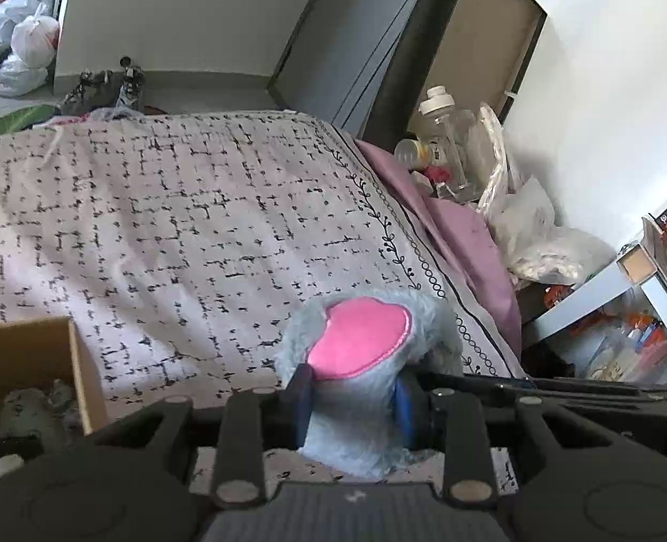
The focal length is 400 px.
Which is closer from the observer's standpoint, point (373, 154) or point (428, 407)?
point (428, 407)

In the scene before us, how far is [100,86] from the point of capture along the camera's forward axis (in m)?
1.062

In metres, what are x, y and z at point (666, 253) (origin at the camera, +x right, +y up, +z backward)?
(0.498, 0.029, -0.446)

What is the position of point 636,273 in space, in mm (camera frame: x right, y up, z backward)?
(362, -1, -379)

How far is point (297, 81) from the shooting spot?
151.4 cm

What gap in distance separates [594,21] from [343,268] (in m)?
0.853

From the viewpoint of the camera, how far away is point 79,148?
398 millimetres

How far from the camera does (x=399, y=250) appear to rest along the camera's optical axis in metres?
0.514

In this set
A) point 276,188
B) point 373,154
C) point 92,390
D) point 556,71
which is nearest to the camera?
point 92,390

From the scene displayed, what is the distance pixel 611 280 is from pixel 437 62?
50.6 cm

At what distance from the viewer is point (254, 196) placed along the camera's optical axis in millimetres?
476

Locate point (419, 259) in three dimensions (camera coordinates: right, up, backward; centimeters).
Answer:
(11.3, 1.6, -52.0)

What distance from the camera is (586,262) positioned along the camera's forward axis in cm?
59.4

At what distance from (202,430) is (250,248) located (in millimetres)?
355

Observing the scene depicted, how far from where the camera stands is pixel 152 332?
31.6cm

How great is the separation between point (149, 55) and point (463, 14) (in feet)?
3.746

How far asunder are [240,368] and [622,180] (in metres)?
0.854

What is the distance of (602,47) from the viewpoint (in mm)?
656

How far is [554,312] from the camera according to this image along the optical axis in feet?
1.949

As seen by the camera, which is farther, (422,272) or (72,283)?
(422,272)

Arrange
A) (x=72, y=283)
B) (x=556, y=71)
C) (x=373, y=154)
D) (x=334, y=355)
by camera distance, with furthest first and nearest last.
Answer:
(x=556, y=71) → (x=373, y=154) → (x=72, y=283) → (x=334, y=355)

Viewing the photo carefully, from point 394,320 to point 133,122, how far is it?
480mm

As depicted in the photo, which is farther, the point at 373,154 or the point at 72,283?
the point at 373,154
